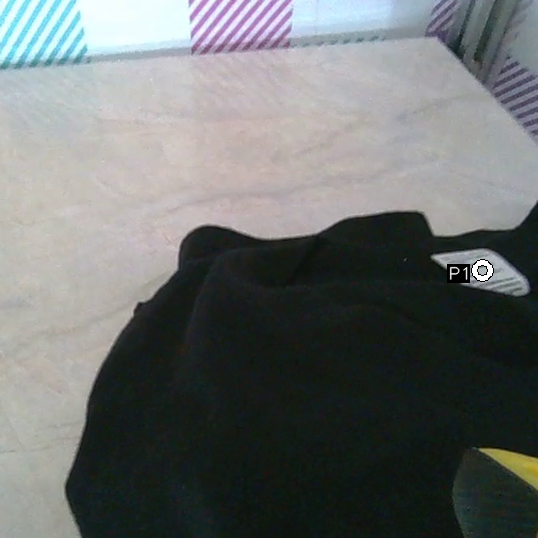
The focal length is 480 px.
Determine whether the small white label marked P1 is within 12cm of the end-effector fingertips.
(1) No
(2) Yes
(1)
